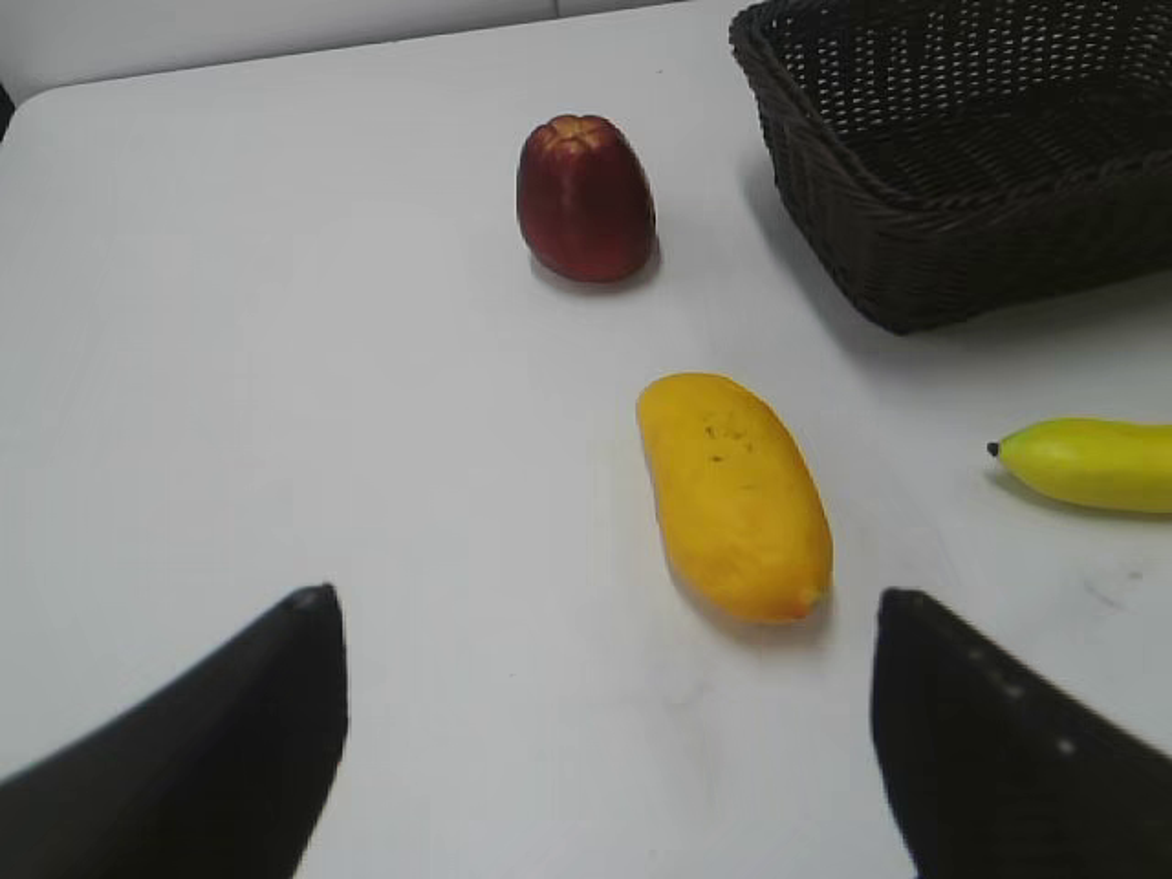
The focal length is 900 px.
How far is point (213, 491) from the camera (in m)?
0.410
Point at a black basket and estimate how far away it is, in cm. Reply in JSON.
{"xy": [971, 151], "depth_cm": 53.6}
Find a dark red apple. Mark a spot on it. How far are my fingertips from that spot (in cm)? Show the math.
Where the fingertips would meet: pixel (603, 646), depth ~ 12.0 cm
Dark red apple: pixel (583, 193), depth ~ 44.5 cm
Ahead = object depth - fingertip depth = 44.5 - 12.0 = 32.5 cm
Right of the fingertips ~ -0.4 cm
Down from the fingertips ~ -13.9 cm
Distance = sqrt(ahead**2 + right**2 + down**2) = sqrt(32.5**2 + (-0.4)**2 + (-13.9)**2) = 35.3 cm
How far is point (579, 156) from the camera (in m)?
0.441
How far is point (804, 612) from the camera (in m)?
0.317
